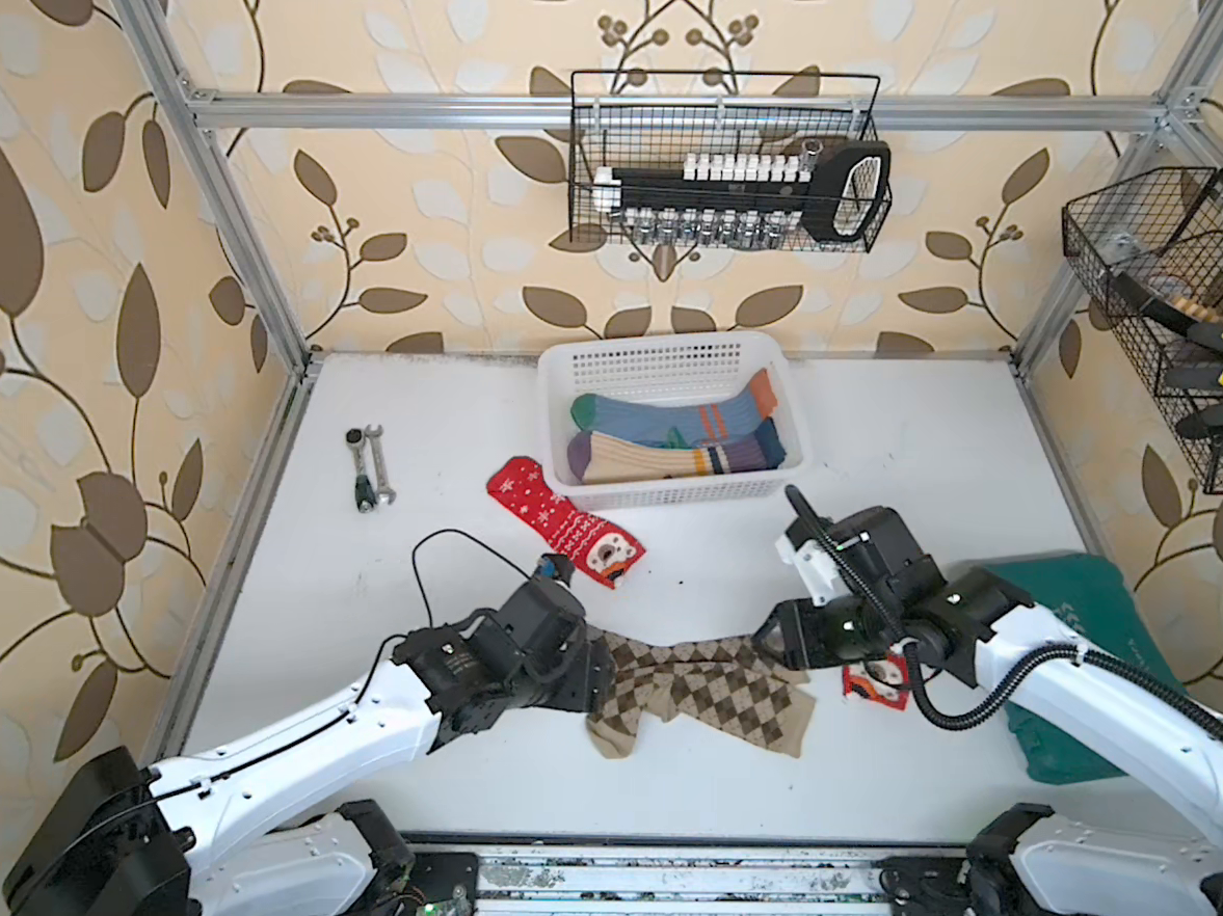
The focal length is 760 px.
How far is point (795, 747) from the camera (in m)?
0.84
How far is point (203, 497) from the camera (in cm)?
100.4
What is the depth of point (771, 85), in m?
0.93
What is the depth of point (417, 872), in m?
0.76
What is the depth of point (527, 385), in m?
1.07
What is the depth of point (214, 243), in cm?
106.2
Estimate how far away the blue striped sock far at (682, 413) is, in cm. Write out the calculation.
Endpoints: (584, 427), (779, 399)
Real size ≈ 28.1 cm
Apparent size = sqrt((779 - 584)^2 + (427 - 399)^2) = 197 px
Distance from the camera = focal length * real size / apparent size = 760 * 28.1 / 197 = 108.4 cm
